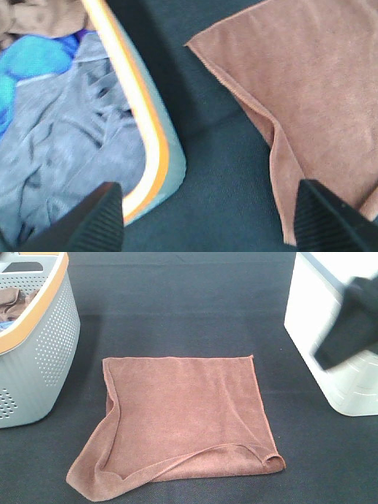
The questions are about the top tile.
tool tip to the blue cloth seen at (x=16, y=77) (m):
0.393
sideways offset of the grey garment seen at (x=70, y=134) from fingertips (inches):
5.8 to the left
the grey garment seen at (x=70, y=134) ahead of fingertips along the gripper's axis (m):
0.262
